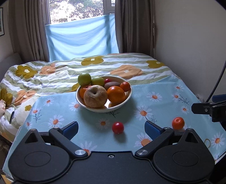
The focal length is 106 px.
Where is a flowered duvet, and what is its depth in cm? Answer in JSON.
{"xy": [113, 66], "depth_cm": 104.1}
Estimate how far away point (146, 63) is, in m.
1.081
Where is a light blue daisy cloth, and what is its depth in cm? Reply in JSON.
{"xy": [155, 91], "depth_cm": 41.0}
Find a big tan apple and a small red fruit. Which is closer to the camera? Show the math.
Big tan apple: pixel (95, 97), depth ≈ 29.3 cm
Small red fruit: pixel (118, 127), depth ≈ 26.3 cm
Comparison: 26.3 < 29.3
Closer: small red fruit
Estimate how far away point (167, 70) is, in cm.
85.6
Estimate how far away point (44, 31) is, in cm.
112.6
